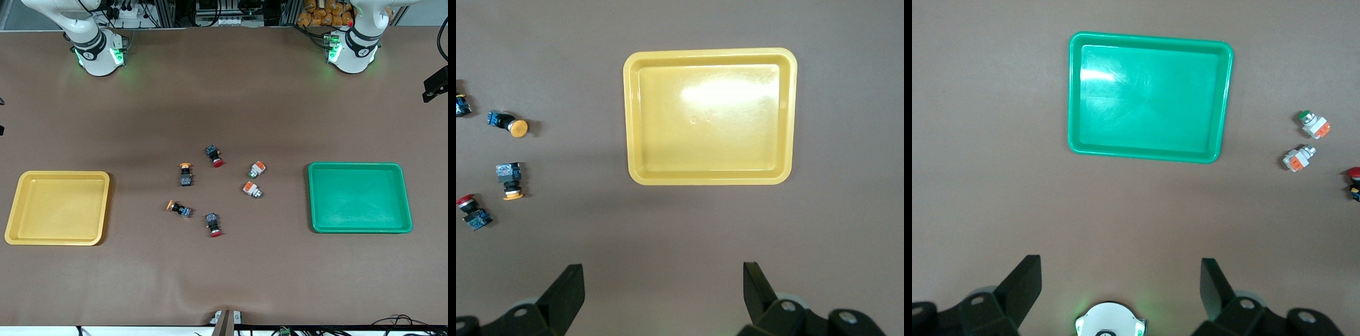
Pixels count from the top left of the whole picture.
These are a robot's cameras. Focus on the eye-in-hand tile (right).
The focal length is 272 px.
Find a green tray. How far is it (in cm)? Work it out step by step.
Position in the image: (1150, 98)
Endpoints: (1069, 92), (1226, 103)
Size in pixels = sqrt((1226 - 1069)^2 + (103 - 92)^2) = 157 px
Real size ≈ 33.7 cm
Distance = focal length * real size / size in pixels = 272 * 33.7 / 157 = 58.4 cm
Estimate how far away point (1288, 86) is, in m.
0.59
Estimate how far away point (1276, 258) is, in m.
0.69
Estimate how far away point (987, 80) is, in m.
0.59
